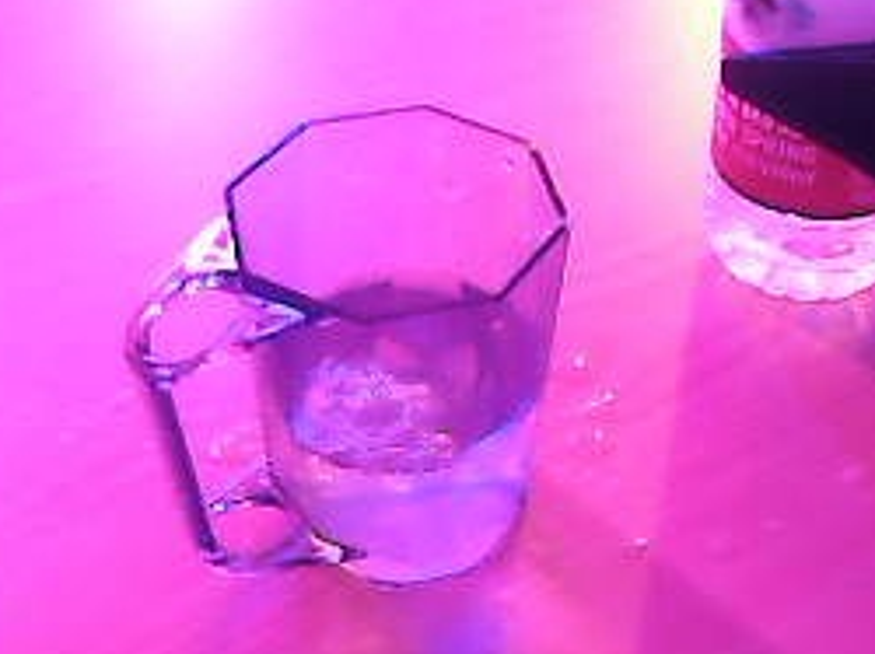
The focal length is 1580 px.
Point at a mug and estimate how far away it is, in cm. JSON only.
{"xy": [376, 340], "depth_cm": 35.5}
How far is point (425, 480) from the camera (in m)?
0.387
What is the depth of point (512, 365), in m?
0.375
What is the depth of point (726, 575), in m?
0.416
